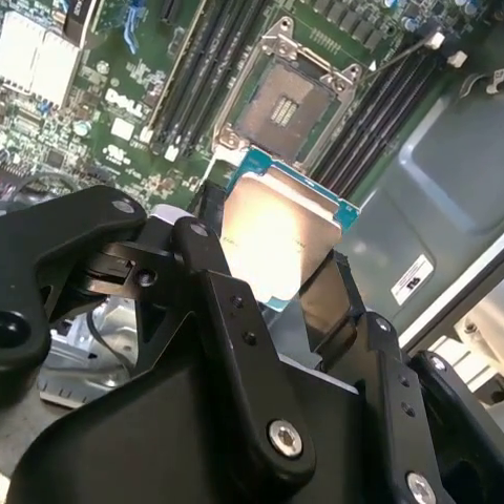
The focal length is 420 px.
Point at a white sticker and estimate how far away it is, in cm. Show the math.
Pixel: (420, 270)
Edge pixels: (395, 298), (428, 261)
Size in the image = sqrt((428 - 395)^2 + (298 - 261)^2) = 50 px
Actual size ≈ 3.0 cm
Depth = focal length * actual size / size in the image = 420 * 3.0 / 50 = 25.2 cm
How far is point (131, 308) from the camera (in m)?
0.29
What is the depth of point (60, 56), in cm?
26.4
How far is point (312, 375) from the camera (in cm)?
9.0
